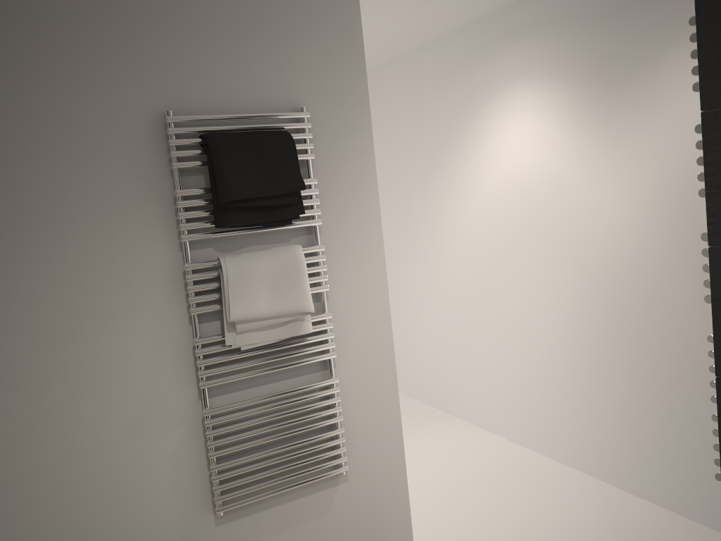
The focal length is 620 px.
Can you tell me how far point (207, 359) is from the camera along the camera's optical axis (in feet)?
6.41

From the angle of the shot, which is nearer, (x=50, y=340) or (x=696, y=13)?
(x=696, y=13)

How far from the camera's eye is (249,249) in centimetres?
205

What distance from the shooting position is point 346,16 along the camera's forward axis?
7.19ft

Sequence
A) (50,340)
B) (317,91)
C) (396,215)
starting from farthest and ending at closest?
(396,215) > (317,91) > (50,340)

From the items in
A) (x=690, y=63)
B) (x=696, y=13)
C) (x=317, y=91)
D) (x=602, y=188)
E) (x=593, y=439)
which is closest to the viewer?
(x=696, y=13)

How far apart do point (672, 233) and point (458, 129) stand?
156 centimetres

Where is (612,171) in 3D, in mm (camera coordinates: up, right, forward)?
(368, 1180, 2926)

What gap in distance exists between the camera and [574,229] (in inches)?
125

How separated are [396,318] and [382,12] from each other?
241 cm

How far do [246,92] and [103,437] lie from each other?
1.15 m

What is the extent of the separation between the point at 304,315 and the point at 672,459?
6.36 feet

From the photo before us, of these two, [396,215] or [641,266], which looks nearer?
[641,266]

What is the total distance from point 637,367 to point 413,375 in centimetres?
208

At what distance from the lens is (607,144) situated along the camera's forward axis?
293 cm

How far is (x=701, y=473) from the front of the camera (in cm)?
272

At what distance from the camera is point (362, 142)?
2237 mm

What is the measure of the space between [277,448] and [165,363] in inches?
18.4

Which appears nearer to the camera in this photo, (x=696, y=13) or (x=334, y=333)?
(x=696, y=13)

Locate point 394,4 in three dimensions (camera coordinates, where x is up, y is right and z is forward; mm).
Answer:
(1242, 173, 3160)

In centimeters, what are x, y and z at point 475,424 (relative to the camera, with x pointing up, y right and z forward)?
(-116, 77, 415)

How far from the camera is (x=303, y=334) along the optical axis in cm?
206

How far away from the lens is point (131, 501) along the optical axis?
6.23 feet
